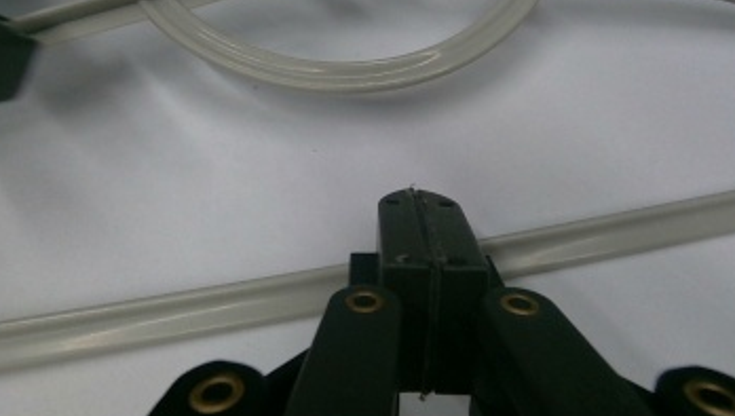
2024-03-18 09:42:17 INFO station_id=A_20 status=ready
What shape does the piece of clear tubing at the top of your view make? A curved arc
What's the depth of the bottom bar at pixel (184, 311) in this frame? Approximately 0.092 meters
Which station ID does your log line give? A_20
Looking at this photo, what's the depth of point (406, 256)? Approximately 0.077 meters
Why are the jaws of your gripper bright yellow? They aren't yellow; the jaws are a very dark, nearly black colour.
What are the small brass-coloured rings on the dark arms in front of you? Metal rings around the pivot holes
